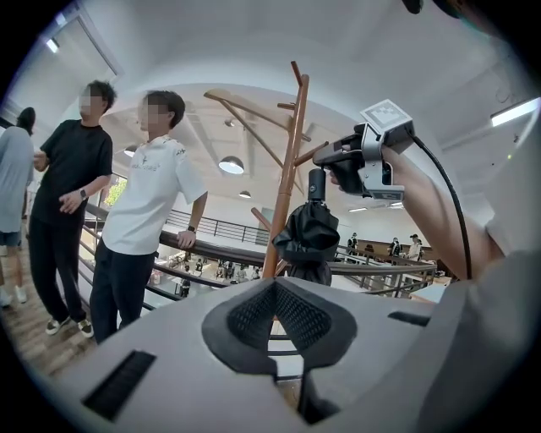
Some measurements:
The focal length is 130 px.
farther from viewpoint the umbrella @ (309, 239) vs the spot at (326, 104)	The spot at (326, 104).
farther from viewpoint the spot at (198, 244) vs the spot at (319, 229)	The spot at (198, 244).
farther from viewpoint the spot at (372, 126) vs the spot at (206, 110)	The spot at (206, 110).
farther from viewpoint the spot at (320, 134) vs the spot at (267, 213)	The spot at (267, 213).
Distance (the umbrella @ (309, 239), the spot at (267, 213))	613 centimeters.
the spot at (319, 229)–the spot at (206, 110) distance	361 centimeters.
